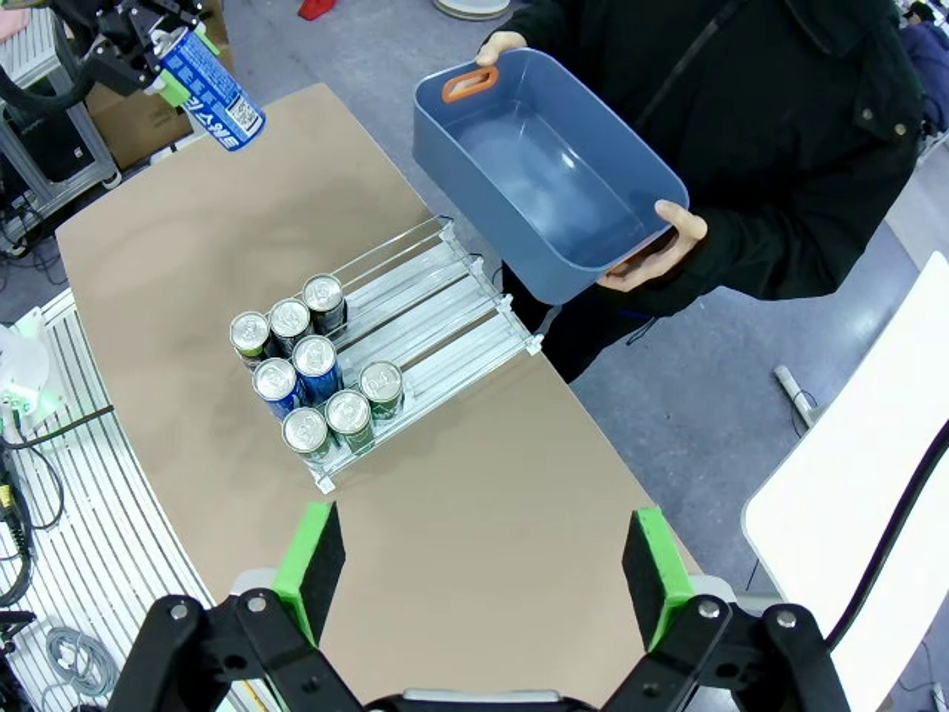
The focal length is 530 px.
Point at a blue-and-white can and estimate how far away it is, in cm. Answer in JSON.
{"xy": [218, 103], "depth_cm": 39.6}
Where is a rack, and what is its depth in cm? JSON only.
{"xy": [426, 310], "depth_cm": 79.3}
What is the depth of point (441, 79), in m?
0.536
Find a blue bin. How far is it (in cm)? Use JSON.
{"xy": [558, 184], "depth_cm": 60.9}
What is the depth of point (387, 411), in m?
0.637
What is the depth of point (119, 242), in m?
0.761
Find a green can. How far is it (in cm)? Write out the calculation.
Pixel: (347, 408)
Edges: (337, 432), (368, 405)
Span in pixels = sqrt((368 - 337)^2 + (432 - 405)^2) = 41 px
True span: about 4.7 cm
Distance = focal length * true span / span in pixels = 530 * 4.7 / 41 = 60.8 cm
